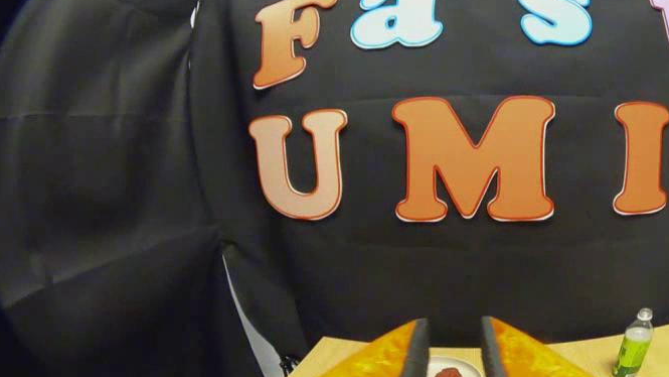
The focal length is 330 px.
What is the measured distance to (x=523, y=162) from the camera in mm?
578

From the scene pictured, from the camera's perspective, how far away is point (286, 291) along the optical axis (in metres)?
1.07

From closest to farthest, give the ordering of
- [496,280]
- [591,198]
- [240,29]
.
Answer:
1. [591,198]
2. [496,280]
3. [240,29]

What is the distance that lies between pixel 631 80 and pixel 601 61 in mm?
88

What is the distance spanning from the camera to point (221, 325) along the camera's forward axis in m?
1.02

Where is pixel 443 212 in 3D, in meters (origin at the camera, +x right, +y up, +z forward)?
(0.238, -0.060, 0.678)

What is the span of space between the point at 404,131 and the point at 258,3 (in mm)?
728

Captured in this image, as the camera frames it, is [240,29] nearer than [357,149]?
No

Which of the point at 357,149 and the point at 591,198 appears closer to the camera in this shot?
the point at 591,198

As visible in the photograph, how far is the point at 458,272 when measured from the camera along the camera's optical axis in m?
0.69

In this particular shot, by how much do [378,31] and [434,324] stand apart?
2.826 ft

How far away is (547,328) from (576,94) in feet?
2.19

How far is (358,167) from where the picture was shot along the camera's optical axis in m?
0.78

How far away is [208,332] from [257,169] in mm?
639

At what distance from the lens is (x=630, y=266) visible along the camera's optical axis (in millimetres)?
485

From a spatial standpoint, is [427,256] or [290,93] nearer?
[427,256]

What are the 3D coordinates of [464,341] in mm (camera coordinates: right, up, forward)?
(309, -467, 715)

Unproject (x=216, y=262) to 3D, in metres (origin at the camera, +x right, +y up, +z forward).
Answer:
(-0.425, -0.277, 1.043)

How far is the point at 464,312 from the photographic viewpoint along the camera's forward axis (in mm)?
702

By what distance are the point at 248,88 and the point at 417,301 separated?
2.744ft

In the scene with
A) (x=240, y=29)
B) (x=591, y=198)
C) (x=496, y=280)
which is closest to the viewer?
(x=591, y=198)

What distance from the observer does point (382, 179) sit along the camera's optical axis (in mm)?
749

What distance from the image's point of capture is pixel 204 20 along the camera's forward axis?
3.212 ft
